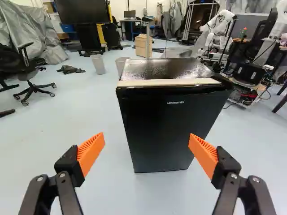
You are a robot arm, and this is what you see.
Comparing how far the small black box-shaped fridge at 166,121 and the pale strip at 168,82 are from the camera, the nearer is the pale strip.
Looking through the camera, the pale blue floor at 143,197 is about 79.4 cm away.
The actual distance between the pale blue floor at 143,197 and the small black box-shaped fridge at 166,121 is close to 66.4 cm.
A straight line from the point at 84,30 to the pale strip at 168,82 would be 461.5 cm long.
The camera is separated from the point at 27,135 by 121.4 cm.
